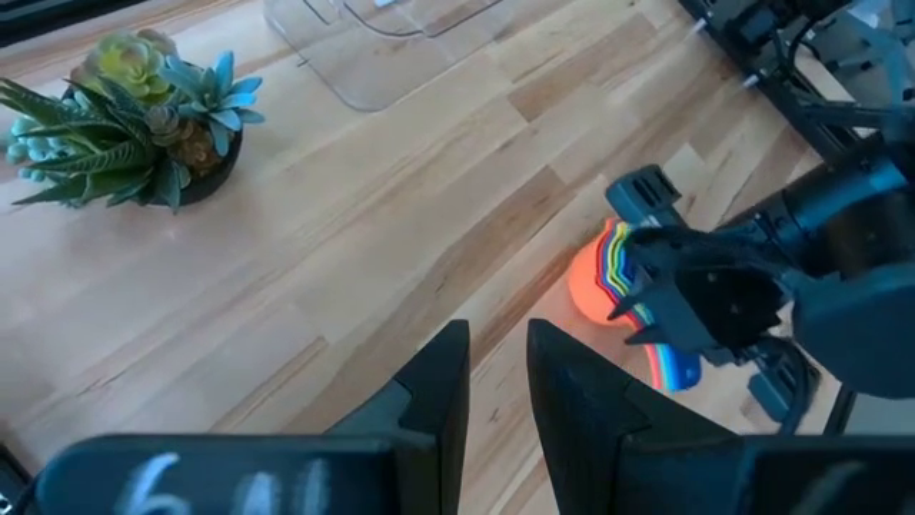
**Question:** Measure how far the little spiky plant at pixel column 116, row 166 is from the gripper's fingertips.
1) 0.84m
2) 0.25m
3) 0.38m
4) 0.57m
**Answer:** 2) 0.25m

